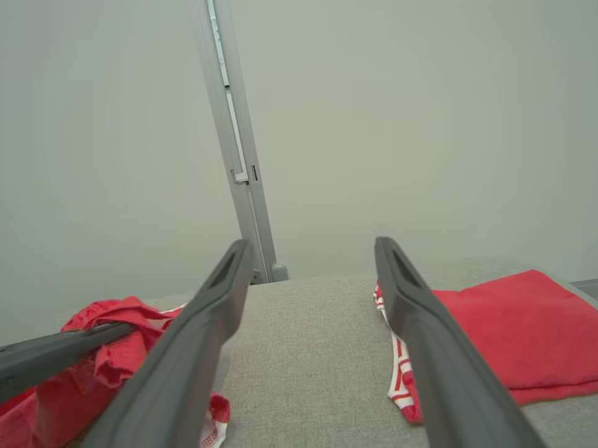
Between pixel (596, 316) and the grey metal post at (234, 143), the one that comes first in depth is pixel (596, 316).
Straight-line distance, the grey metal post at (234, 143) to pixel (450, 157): 48 cm.
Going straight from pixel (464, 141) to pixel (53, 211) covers 94 cm.
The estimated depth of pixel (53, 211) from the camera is 70 cm.
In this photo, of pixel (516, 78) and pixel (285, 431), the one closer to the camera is pixel (285, 431).
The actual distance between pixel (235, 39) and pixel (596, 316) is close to 69 cm.
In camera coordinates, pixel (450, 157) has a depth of 68 cm.
